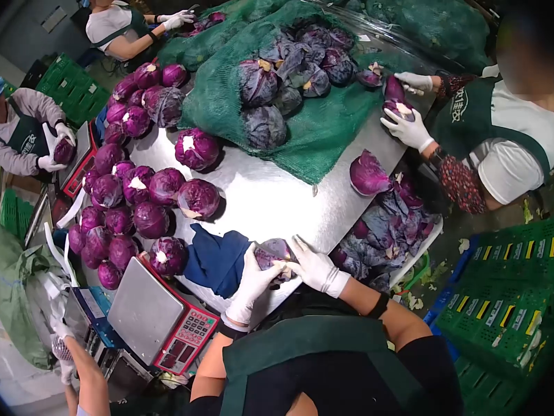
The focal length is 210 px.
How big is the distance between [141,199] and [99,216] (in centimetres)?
24.8

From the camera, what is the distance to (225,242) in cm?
56.8

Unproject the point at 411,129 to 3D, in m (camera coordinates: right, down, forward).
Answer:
(0.390, -0.221, 0.493)

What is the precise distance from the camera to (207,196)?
0.516 metres

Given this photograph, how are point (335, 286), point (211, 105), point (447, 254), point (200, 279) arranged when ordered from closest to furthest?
point (335, 286) → point (211, 105) → point (200, 279) → point (447, 254)

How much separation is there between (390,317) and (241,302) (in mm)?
299

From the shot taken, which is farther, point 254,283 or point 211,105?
point 211,105

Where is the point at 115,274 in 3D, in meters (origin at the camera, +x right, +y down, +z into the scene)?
(-0.547, 0.232, 0.543)

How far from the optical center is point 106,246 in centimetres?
52.8

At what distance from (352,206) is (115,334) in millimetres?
872

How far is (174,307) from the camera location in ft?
1.479

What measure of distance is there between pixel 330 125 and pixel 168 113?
0.509m

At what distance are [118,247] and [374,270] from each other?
0.893 metres

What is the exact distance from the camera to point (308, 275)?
1.379 ft

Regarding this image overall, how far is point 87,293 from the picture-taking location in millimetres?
514

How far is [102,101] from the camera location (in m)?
1.762

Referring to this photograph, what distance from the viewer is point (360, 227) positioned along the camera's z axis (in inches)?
30.01

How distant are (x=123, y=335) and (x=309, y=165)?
782mm

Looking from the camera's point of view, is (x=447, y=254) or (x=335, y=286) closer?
(x=335, y=286)

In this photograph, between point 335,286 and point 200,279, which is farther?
point 200,279

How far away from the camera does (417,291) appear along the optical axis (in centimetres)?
117.2

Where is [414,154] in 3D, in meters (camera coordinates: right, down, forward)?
(0.624, -0.238, 0.794)

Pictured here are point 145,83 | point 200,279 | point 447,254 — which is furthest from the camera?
point 447,254
